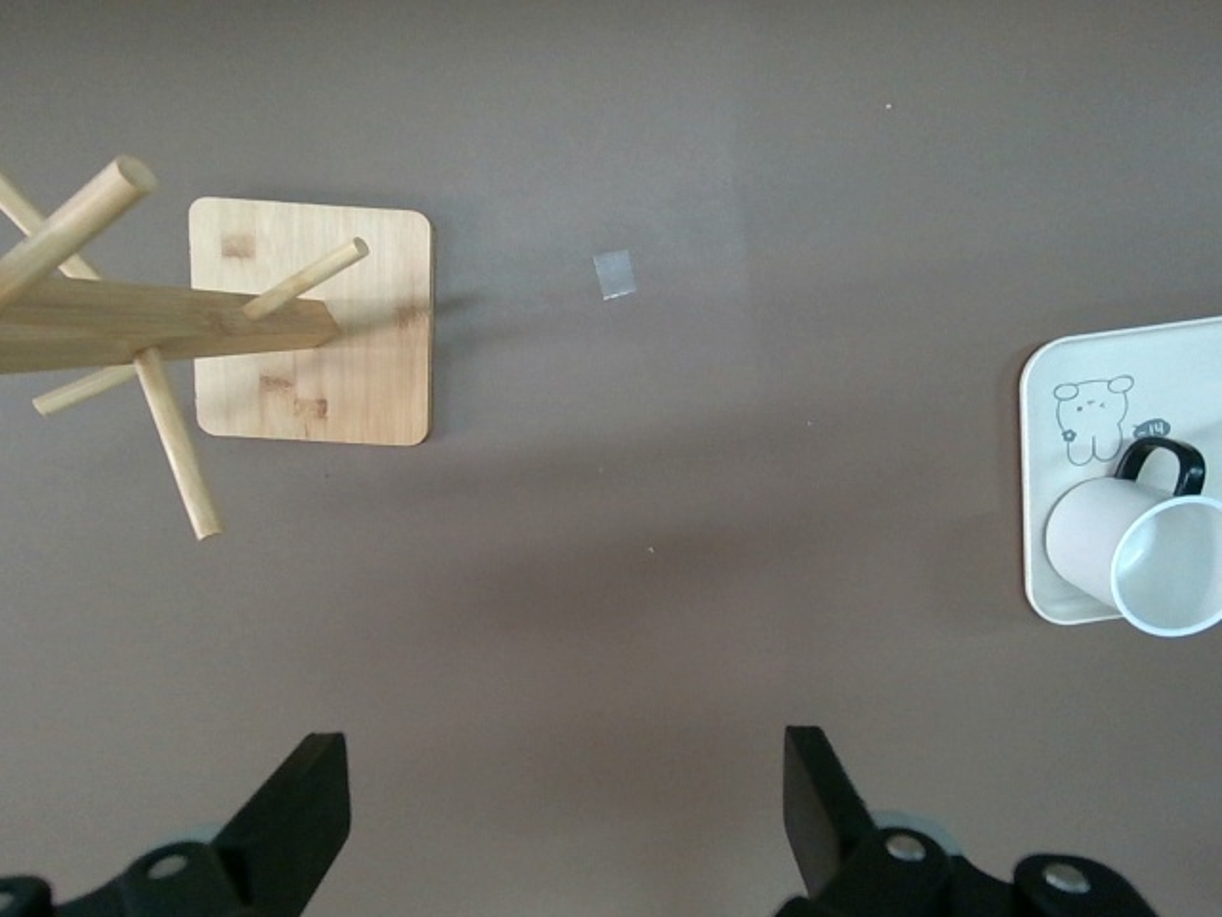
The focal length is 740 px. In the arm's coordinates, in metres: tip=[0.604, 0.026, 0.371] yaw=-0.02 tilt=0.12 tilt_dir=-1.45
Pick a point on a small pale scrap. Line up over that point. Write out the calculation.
Small pale scrap: pixel (613, 266)
Spot straight below the gripper: (593, 448)
Error right in the picture ≈ 0.017 m
Error up in the picture ≈ 0.126 m
Picture right, in the arm's axes = (cos(yaw), sin(yaw)) = (cos(-0.02), sin(-0.02)) = (1.000, -0.020)
Picture up, in the arm's axes = (-sin(yaw), cos(yaw)) = (0.020, 1.000)
Move = error right × picture right + error up × picture up = 0.017 × (1.000, -0.020) + 0.126 × (0.020, 1.000) = (0.020, 0.126) m
Goal = tip + move = (0.604, 0.026) + (0.020, 0.126) = (0.624, 0.152) m
Distance to move = √(0.020² + 0.126²) = 0.128 m
Lined up already (within 0.02 m)? 0.128 ≥ 0.02, so no
